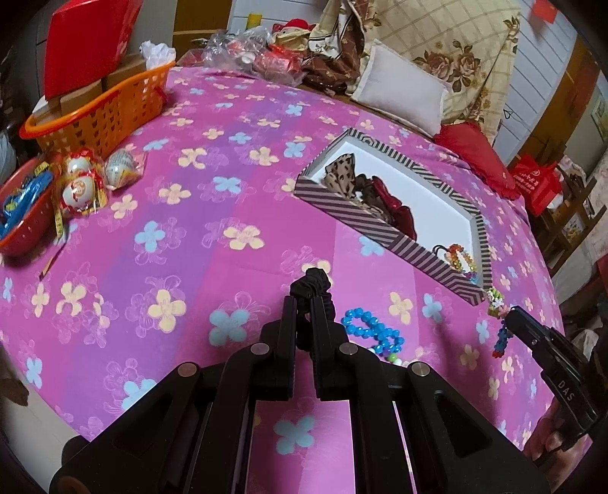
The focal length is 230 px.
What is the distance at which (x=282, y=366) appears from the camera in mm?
72

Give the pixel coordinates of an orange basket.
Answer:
(103, 110)

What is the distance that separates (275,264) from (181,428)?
8.03 inches

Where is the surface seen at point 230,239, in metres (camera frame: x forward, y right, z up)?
(0.248, -0.077, 0.010)

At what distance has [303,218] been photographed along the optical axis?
29.1cm

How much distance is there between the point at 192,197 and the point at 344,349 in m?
0.264

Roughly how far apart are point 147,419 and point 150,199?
0.277 metres

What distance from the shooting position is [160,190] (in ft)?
0.858

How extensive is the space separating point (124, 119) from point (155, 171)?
16.0 centimetres

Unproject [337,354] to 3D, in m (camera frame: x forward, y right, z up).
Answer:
(0.077, 0.013, -0.038)

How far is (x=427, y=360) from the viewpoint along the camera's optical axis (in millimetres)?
217

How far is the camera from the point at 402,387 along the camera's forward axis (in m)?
0.063

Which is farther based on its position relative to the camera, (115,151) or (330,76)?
(330,76)

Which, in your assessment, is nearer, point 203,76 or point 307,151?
point 307,151

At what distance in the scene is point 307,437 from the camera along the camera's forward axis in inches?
5.99

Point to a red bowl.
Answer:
(22, 228)

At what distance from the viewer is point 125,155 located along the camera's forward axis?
0.233 metres

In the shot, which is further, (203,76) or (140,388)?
(203,76)

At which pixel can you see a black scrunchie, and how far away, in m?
[312, 283], 0.138 m

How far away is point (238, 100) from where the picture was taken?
18.22 inches
